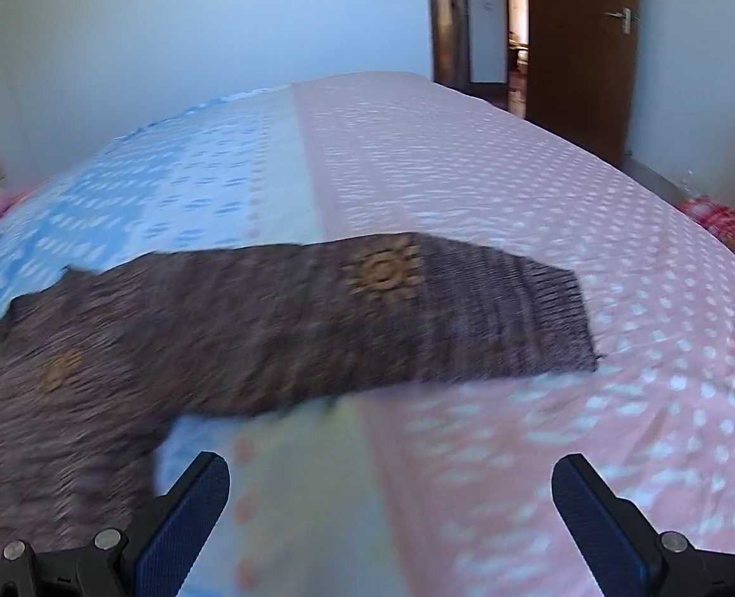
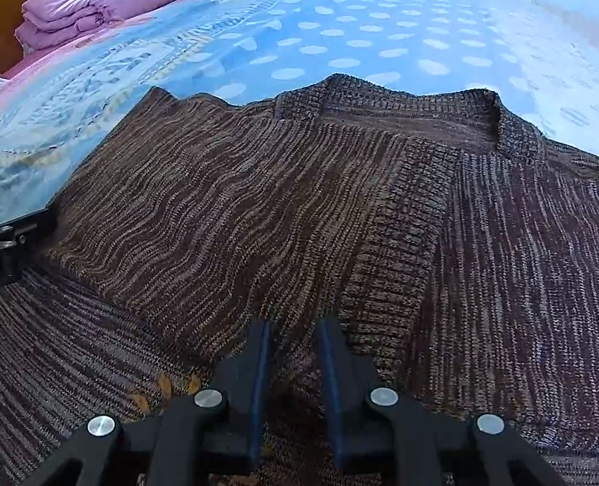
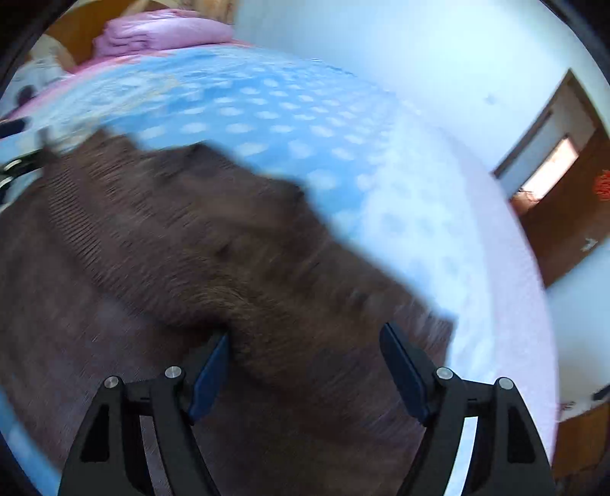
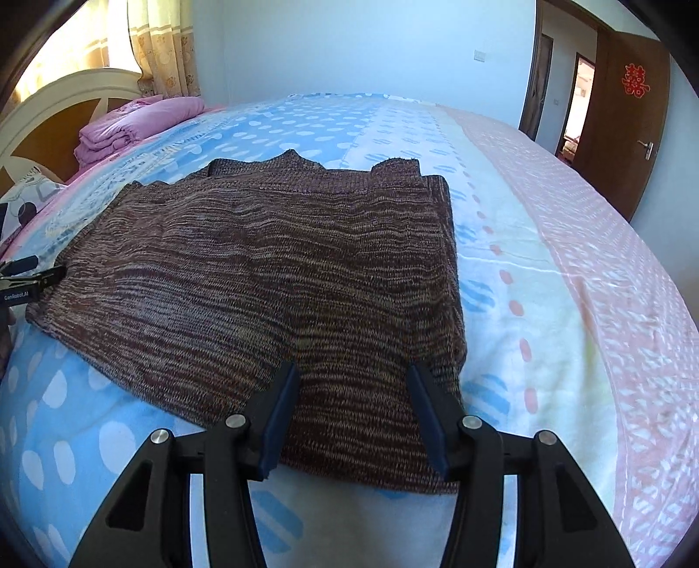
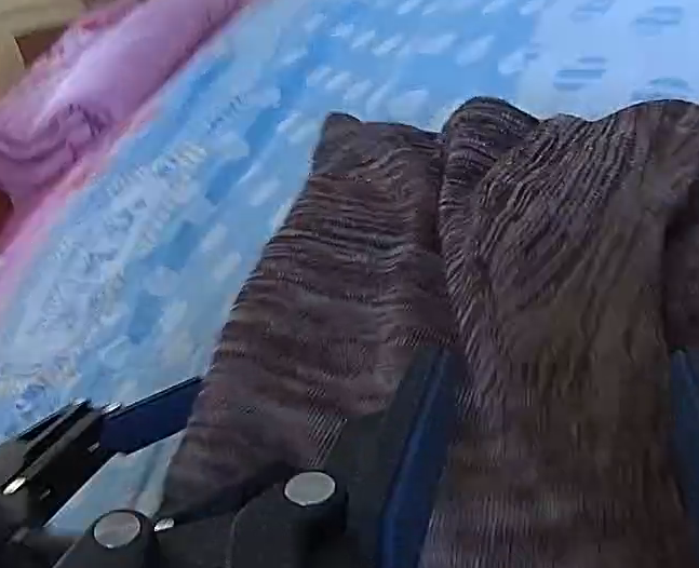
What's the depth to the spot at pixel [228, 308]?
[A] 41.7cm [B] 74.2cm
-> A
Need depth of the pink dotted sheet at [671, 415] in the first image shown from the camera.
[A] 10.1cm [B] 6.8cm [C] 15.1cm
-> C
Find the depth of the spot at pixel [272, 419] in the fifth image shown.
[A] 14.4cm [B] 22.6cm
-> B
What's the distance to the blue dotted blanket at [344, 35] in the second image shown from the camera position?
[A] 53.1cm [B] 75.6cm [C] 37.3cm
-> C
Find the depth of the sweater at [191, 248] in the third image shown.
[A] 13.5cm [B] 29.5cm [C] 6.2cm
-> A
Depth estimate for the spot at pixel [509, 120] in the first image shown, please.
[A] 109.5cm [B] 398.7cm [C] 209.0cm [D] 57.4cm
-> D
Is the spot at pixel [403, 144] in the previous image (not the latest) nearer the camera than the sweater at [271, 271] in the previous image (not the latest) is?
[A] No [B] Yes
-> A
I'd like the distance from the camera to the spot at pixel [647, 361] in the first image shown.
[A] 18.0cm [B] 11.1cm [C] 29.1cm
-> A
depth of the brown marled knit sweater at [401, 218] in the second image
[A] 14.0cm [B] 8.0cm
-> A
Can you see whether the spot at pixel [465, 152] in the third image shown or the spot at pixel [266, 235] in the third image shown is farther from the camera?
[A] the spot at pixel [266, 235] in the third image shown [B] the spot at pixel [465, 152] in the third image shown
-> B
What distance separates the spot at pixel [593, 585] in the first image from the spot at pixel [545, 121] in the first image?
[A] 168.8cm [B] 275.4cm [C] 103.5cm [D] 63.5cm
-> B
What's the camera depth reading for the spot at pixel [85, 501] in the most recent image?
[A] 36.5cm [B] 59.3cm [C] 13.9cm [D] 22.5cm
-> A
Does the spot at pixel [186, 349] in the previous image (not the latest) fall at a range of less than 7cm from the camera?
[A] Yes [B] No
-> B
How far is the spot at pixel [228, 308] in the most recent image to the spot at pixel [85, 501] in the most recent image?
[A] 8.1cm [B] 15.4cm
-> B
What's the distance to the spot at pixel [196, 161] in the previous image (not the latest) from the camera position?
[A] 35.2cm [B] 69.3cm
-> A
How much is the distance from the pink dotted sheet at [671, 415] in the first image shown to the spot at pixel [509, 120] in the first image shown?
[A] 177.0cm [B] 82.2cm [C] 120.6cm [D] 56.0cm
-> D
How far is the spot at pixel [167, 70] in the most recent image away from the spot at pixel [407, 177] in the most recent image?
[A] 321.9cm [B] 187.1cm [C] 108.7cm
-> C
